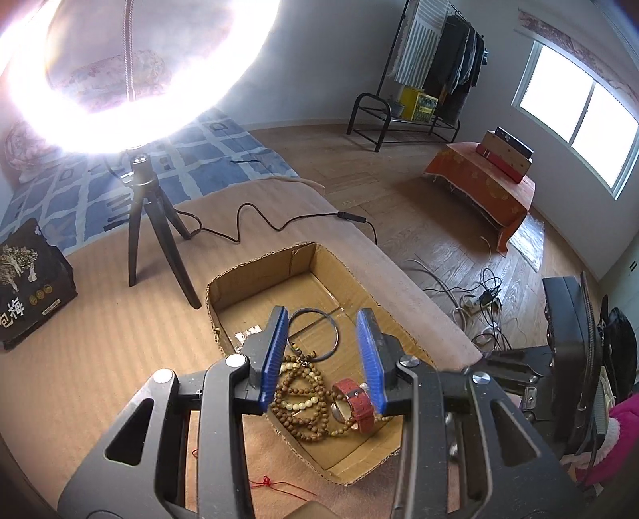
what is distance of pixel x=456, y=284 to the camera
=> ~90.3 cm
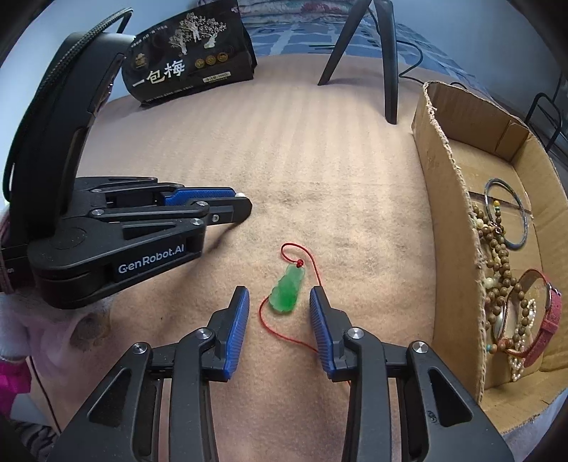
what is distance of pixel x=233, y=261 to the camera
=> ~15.1 cm
